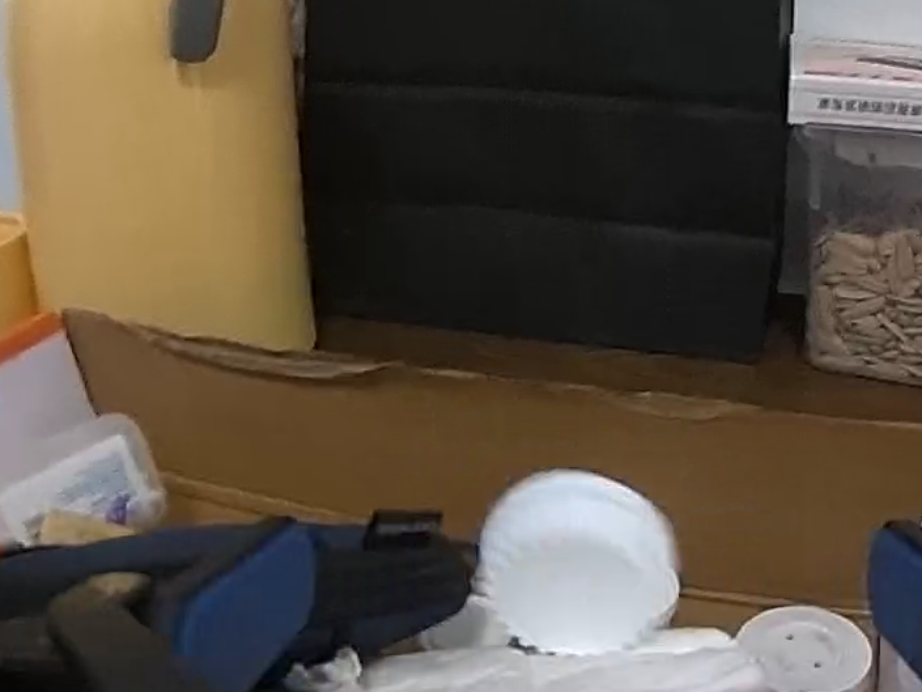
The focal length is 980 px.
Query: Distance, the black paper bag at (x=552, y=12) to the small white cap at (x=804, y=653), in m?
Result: 0.32
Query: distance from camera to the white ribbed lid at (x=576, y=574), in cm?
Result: 15
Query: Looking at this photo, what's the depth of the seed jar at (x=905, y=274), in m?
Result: 0.43
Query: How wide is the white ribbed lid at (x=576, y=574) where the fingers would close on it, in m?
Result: 0.03
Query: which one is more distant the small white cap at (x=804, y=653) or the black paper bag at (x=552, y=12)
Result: black paper bag
